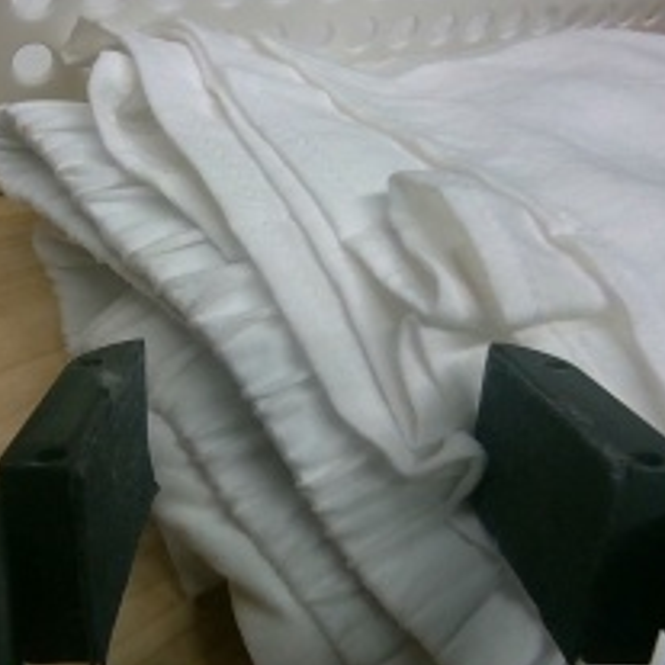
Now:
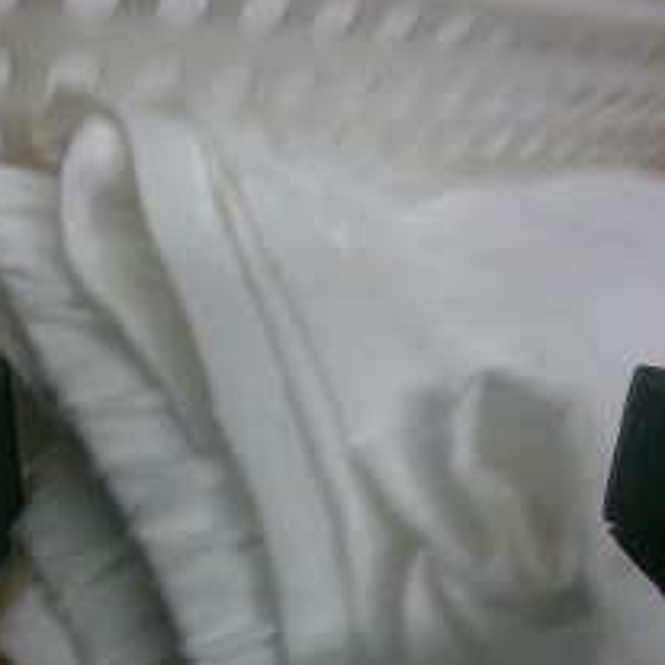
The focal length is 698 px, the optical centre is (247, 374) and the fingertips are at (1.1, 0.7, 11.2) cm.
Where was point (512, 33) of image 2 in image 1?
out of view
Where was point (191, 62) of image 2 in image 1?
out of view
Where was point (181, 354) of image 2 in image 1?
[202, 198]
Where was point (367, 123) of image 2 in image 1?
[351, 15]
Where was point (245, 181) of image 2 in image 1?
[230, 78]
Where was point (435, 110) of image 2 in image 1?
out of view
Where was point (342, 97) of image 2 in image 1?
out of view
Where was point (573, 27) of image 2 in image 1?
out of view
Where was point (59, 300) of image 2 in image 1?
[110, 185]
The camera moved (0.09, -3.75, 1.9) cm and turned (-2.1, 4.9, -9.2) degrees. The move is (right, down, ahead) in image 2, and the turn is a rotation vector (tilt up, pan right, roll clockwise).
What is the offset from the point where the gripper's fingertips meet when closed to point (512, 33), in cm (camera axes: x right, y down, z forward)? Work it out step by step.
Same point in image 1: out of view, so can't triangulate
Depth by eye ≈ 14.8 cm
Right of the camera = (x − centre x) × depth ÷ focal length = (512 − 247) × 14.8 ÷ 698 = 5.6 cm
Down from the camera = (y − centre y) × depth ÷ focal length = (33 − 374) × 14.8 ÷ 698 = -7.2 cm
From the fingertips = (right, down, depth) − fingertips = (5.6, -7.2, 14.8) − (1.1, 0.7, 11.2) = (4.5, -7.9, 3.6) cm
If I closed now, would that point be between the fingertips? no
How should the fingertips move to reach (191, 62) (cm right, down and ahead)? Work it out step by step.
Same point in image 1: out of view, so can't triangulate
Depth by eye ≈ 10.5 cm
Right of the camera = (x − centre x) × depth ÷ focal length = (191 − 247) × 10.5 ÷ 698 = -0.8 cm
Down from the camera = (y − centre y) × depth ÷ focal length = (62 − 374) × 10.5 ÷ 698 = -4.7 cm
From the fingertips = (right, down, depth) − fingertips = (-0.8, -4.7, 10.5) − (1.1, 0.7, 11.2) = (-1.9, -5.4, -0.7) cm
If I closed now, would that point be between the fingertips? no
